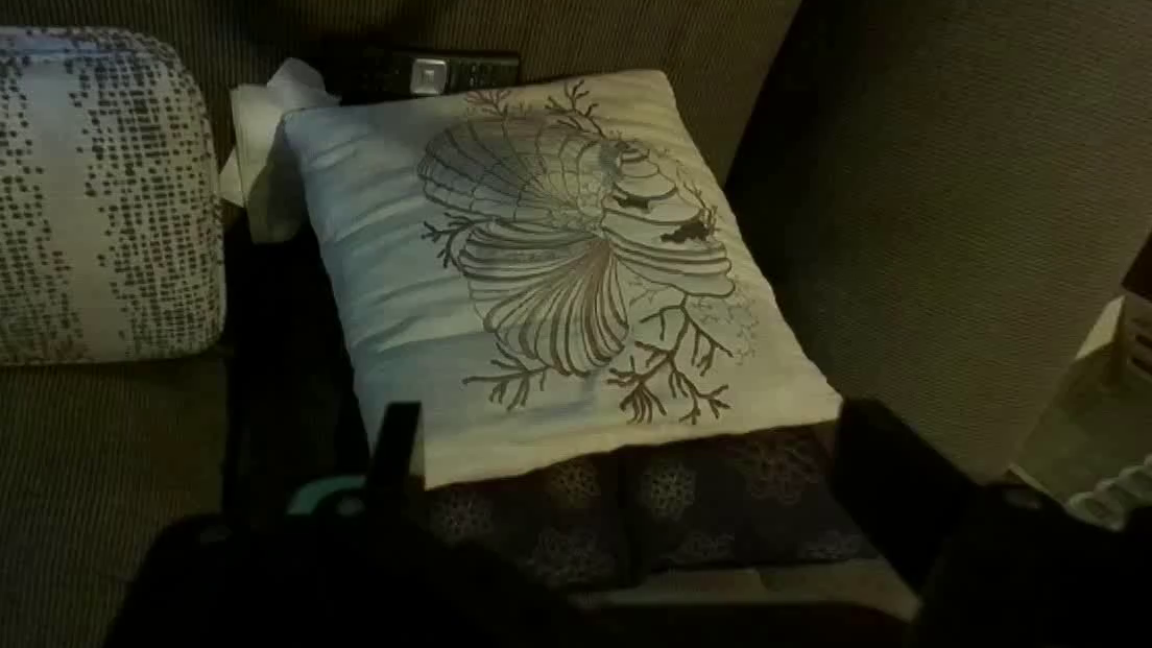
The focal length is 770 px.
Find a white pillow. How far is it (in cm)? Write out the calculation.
Pixel: (26, 208)
Opposite edges: (19, 27), (21, 365)
Apparent size = √((21 - 19)² + (365 - 27)²) = 338 px
Actual size ≈ 28.0 cm
Depth = focal length × actual size / apparent size = 770 × 28.0 / 338 = 63.8 cm
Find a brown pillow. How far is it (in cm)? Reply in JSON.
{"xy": [672, 495], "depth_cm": 66.1}
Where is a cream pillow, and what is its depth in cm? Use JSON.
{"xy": [568, 271], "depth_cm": 61.8}
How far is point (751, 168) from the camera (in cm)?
93.3
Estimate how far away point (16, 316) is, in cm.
62.8
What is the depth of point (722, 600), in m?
0.727
